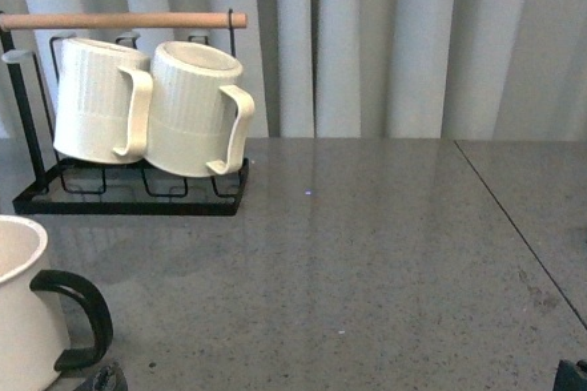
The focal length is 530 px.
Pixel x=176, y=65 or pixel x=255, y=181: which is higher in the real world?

pixel x=176, y=65

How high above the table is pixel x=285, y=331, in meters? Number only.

0.000

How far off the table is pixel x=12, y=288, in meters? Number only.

0.079

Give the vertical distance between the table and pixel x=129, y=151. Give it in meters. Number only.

0.075

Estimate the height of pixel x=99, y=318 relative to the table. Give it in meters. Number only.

0.053

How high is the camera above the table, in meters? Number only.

0.225

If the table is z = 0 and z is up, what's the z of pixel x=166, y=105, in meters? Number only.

0.115

